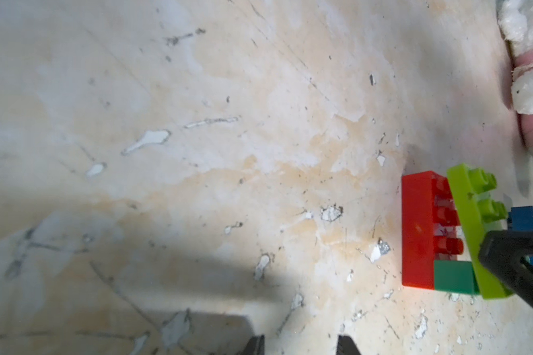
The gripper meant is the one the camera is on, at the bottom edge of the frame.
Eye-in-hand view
If the gripper moves 5 cm in the direction it points, is it still short of the red lego brick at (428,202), or not?
A) Yes
B) No
A

need to line up on the red lego brick, how much each way
A) right: 7.2 cm and up: 1.5 cm
B) left: 7.2 cm and up: 1.5 cm
A

